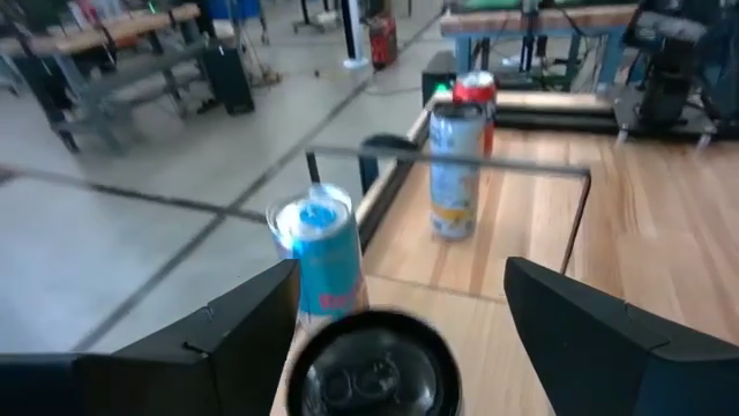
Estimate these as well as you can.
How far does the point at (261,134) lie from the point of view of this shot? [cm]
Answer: 303.4 centimeters.
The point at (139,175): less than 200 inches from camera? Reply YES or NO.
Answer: YES.
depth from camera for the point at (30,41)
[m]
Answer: 2.656 meters.
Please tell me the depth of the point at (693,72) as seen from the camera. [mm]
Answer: 533 millimeters.
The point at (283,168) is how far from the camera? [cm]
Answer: 253.8 centimeters.
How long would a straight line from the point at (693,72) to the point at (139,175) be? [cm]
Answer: 302.8 centimeters.
